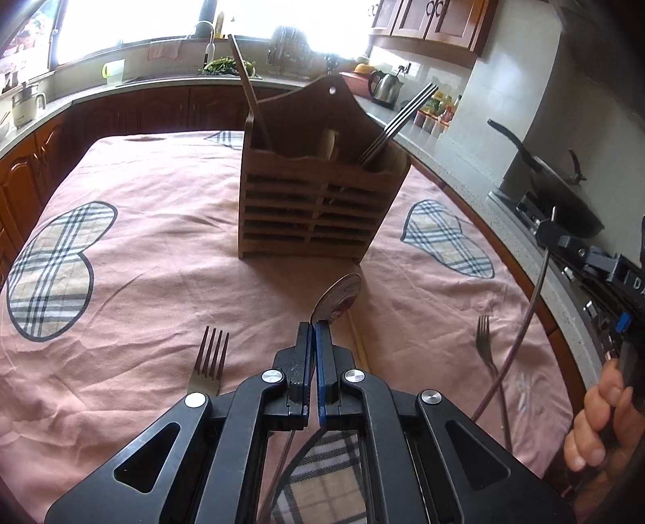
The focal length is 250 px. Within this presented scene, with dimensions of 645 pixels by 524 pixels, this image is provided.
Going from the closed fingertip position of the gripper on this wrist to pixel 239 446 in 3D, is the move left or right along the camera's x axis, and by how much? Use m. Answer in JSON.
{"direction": "left", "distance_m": 0.017}

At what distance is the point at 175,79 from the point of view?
79.1cm

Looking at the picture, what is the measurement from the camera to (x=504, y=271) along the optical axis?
35.4cm

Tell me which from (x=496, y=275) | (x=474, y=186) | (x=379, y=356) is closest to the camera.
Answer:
(x=379, y=356)

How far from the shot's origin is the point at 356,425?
67 mm

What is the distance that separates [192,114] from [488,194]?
125.8cm

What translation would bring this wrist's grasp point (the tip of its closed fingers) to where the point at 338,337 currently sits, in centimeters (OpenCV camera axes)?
(2.4, 2.8, 7.5)

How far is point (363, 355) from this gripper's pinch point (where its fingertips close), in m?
0.091

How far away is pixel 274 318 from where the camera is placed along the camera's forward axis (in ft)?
0.675

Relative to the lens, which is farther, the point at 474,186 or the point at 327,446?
the point at 474,186

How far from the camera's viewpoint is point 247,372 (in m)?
0.167

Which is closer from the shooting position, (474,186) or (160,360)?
(160,360)

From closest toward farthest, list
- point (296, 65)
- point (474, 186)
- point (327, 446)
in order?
point (327, 446) < point (474, 186) < point (296, 65)

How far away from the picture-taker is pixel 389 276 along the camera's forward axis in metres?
0.277

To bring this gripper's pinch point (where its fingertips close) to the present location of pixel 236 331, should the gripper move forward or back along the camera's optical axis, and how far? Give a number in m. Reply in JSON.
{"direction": "forward", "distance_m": 0.057}

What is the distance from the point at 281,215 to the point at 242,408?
0.175 meters

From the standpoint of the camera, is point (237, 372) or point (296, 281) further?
point (296, 281)

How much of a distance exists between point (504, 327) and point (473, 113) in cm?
84.4

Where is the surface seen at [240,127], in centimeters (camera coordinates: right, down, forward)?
(-35.8, -70.4, 110.3)

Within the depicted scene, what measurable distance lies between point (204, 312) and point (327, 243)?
13.6cm

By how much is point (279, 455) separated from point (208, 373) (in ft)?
0.253

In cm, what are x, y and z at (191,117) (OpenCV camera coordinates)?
(-58.4, -72.5, 96.7)

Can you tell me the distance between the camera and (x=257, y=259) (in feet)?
0.802

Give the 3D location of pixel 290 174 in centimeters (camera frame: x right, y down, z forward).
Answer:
(-1.6, -7.1, 18.7)

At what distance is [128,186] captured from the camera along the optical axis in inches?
10.75

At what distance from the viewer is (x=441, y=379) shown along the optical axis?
0.195 metres

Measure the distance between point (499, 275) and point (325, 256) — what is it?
1.040ft
